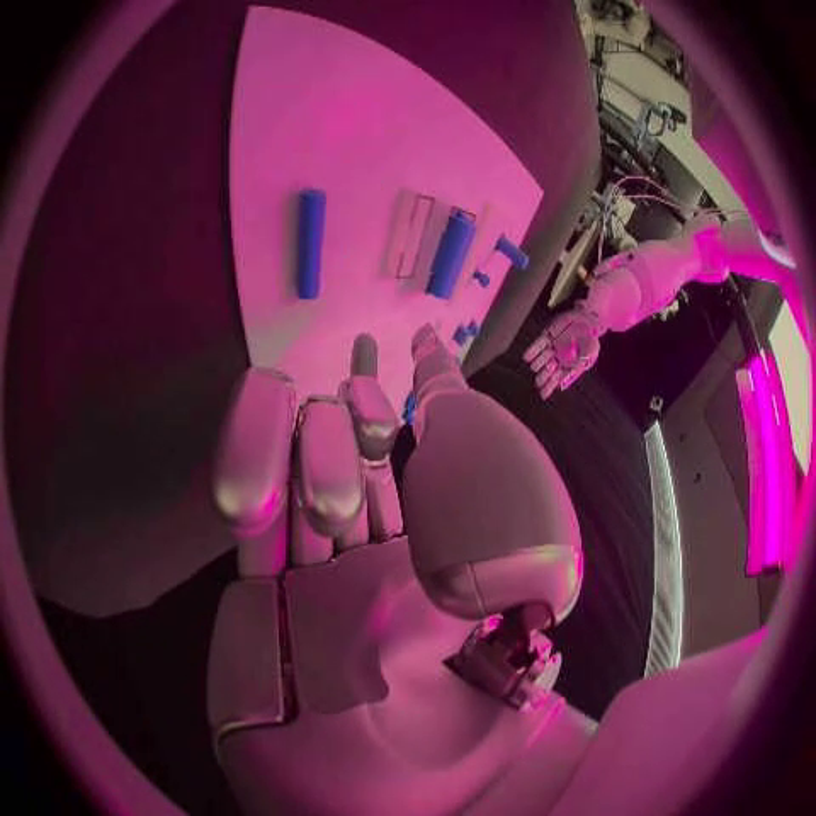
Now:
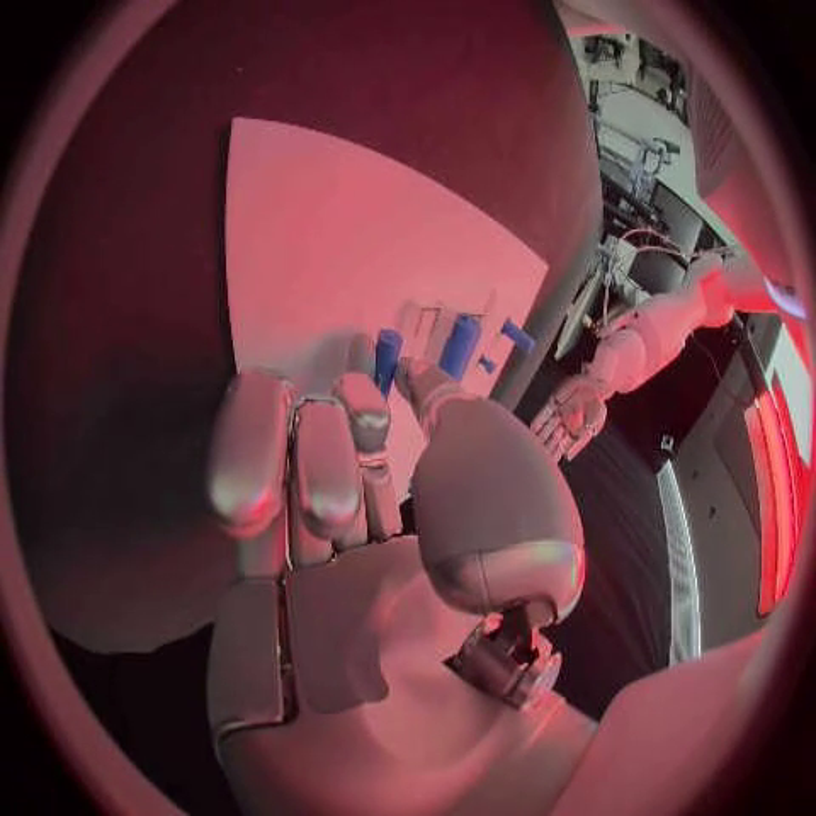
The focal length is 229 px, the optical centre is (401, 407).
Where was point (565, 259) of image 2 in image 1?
[560, 190]
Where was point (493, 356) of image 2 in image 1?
[488, 271]
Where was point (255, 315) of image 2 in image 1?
[257, 180]
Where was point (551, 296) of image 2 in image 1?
[547, 228]
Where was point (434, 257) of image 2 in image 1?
[431, 151]
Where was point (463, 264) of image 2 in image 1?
[459, 165]
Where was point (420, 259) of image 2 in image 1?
[418, 150]
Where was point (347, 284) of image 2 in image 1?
[347, 161]
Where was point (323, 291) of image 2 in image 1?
[324, 165]
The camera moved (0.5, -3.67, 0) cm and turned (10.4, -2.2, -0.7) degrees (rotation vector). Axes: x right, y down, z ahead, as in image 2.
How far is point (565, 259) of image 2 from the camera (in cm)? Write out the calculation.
Same point in image 1: (560, 190)
Lens distortion: too large to triangulate
Estimated depth ≈ 33.1 cm
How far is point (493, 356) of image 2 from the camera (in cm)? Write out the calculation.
Same point in image 1: (488, 271)
Lens distortion: too large to triangulate
Estimated depth ≈ 31.8 cm
